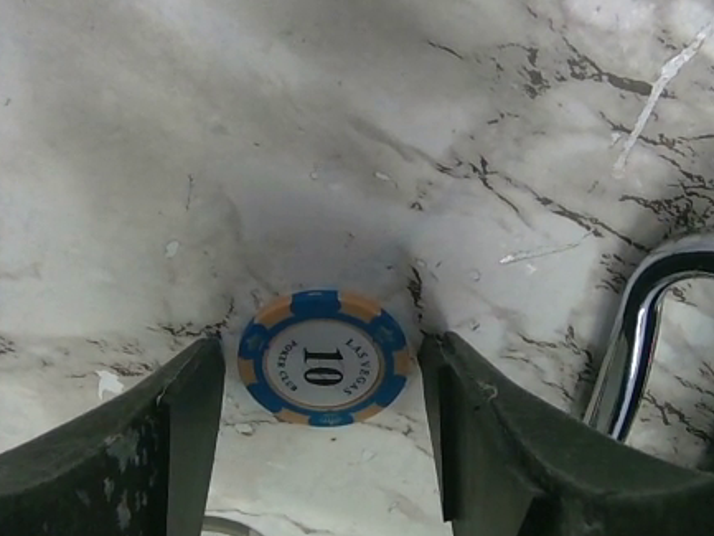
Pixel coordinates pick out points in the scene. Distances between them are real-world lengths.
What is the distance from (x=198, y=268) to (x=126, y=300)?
0.020m

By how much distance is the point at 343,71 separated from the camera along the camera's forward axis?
116 millimetres

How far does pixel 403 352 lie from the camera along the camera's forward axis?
0.149 meters

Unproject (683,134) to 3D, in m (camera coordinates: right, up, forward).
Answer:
(0.062, 0.026, 0.123)

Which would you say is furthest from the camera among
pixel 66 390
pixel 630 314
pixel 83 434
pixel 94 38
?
pixel 66 390

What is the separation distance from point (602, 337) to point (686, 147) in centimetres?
4.8

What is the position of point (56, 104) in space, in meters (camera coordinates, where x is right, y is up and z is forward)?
(-0.056, 0.030, 0.119)

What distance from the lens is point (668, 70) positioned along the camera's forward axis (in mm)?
116

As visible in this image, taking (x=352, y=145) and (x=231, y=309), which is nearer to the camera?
(x=352, y=145)

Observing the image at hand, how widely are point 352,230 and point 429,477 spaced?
0.081 meters

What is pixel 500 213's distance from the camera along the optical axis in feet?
0.433

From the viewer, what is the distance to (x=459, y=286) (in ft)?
0.466

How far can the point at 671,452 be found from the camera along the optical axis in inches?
6.76

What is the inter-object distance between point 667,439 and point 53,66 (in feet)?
0.549

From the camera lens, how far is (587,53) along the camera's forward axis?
0.376 ft

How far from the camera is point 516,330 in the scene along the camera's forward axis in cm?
14.9

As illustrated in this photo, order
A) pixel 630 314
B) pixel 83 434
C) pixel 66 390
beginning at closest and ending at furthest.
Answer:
1. pixel 83 434
2. pixel 630 314
3. pixel 66 390

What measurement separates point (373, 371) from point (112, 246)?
6.4cm

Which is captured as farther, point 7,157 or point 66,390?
point 66,390

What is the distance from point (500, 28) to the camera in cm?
11.2

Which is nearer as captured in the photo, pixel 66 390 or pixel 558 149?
pixel 558 149

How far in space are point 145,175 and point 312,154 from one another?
0.110ft

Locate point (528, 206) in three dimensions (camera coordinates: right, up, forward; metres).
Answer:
(0.035, 0.012, 0.131)
